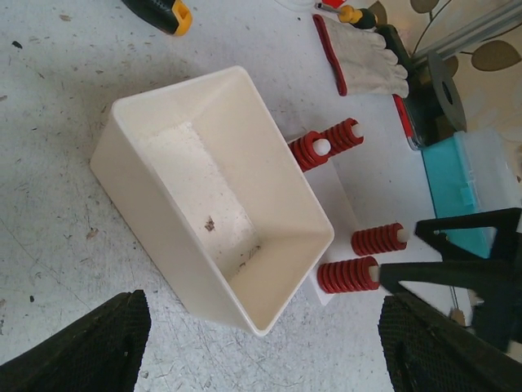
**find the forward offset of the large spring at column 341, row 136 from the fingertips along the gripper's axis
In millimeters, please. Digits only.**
250

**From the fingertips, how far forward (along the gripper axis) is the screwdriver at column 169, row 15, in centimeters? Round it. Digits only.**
22

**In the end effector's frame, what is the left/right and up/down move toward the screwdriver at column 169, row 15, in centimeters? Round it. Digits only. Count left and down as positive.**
[8, -10]

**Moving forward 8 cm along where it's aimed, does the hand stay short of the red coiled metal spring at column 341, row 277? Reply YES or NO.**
YES

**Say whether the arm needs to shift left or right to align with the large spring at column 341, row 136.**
right

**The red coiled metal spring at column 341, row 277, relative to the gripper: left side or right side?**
right

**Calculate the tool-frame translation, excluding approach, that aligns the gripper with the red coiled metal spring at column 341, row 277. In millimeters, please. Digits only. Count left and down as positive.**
[-67, 120]

